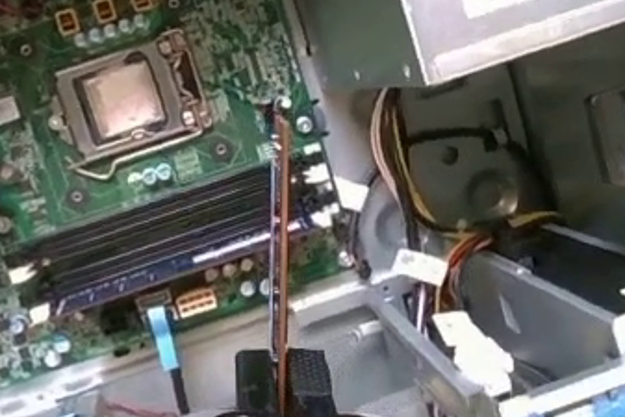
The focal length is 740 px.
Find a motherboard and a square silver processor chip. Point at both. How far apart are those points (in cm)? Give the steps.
Motherboard: at (25, 86), depth ≈ 35.6 cm
Square silver processor chip: at (132, 101), depth ≈ 35.5 cm
Gap in the image plane ≈ 5.3 cm
Depth gap = 35.6 - 35.5 = 0.1 cm
Total distance = sqrt(gap in the image plane^2 + depth gap^2) = sqrt(5.3^2 + 0.1^2) = 5.3 cm
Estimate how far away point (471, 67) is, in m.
0.226
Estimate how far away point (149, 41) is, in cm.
35.6
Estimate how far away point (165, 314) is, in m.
0.354
